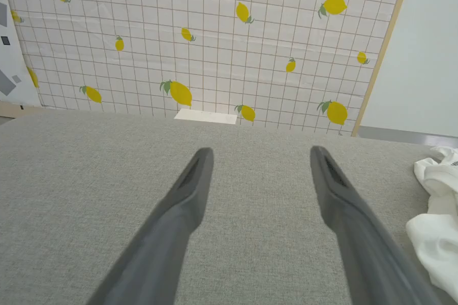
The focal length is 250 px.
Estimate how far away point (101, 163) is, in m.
0.316
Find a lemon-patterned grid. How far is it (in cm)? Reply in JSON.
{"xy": [230, 63], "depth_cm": 88.6}
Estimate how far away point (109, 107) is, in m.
0.997
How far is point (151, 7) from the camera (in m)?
0.805
